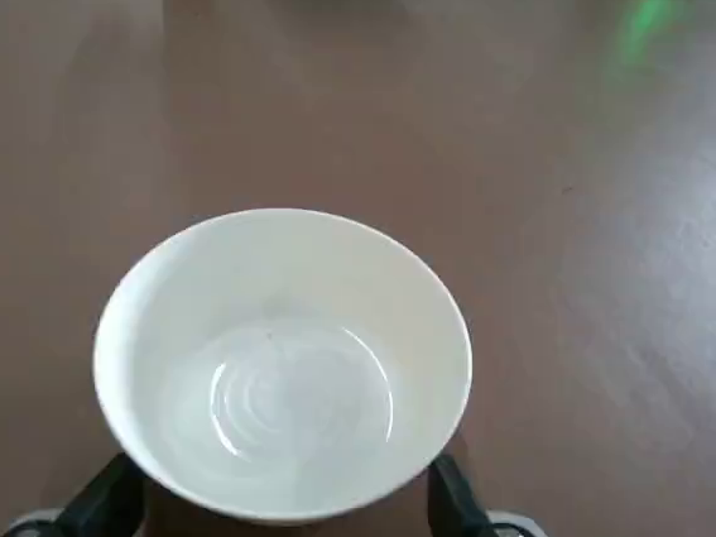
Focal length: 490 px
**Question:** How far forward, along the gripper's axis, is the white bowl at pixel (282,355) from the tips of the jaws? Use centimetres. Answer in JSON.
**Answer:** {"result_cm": 3.0}

